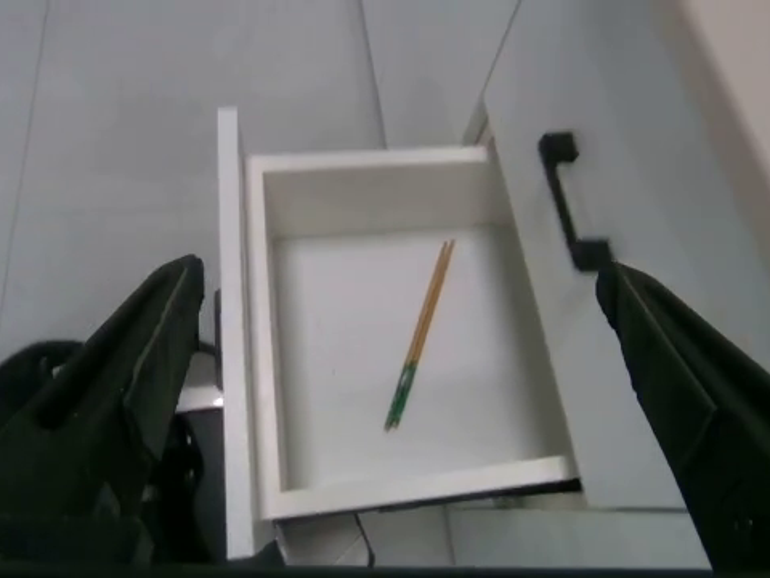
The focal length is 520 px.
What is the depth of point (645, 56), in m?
0.26
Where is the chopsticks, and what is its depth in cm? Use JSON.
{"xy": [419, 328], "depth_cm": 58.1}
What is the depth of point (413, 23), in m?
0.71
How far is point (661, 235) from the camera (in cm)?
26.3
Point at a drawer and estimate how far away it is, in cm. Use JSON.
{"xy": [334, 400], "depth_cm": 54.7}
